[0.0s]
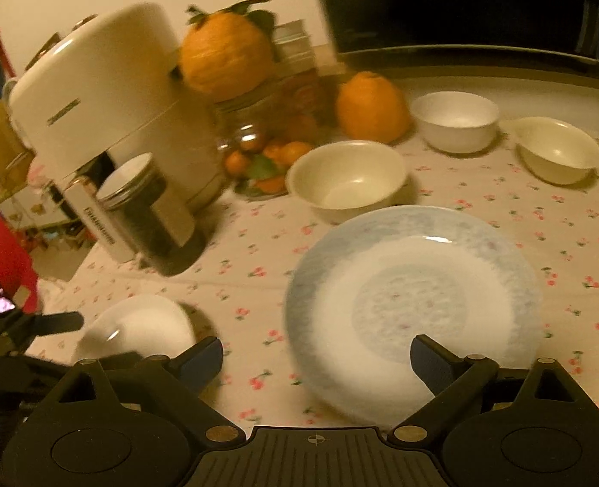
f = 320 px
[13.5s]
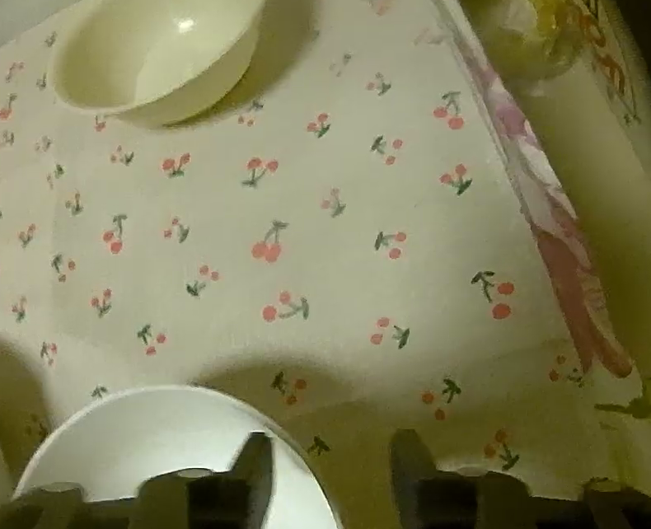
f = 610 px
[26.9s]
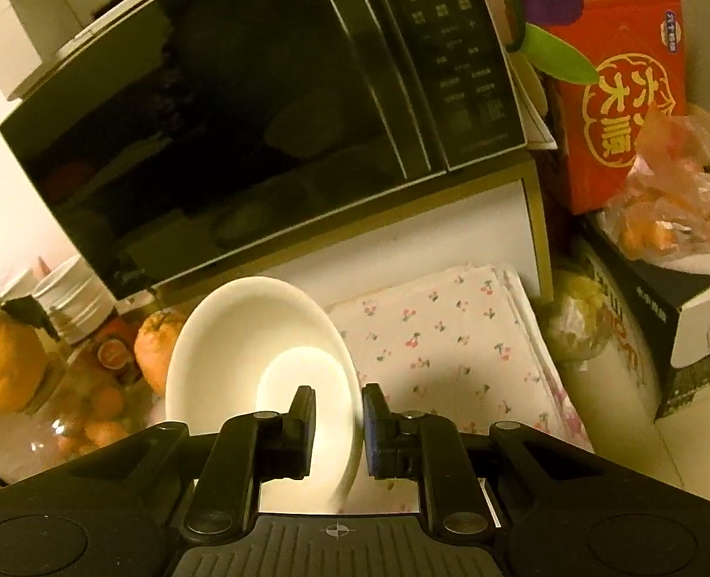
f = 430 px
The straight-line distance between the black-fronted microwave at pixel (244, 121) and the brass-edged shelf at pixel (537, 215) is 32.5 centimeters.
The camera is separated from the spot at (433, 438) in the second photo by 18.6 centimeters.
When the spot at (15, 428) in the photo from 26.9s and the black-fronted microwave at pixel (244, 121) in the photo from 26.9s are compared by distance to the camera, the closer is the black-fronted microwave at pixel (244, 121) in the photo from 26.9s.
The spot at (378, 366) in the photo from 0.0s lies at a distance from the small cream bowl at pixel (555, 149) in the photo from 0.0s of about 34.9 centimeters.
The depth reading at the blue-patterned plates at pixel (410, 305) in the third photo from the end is 22.7 centimeters.
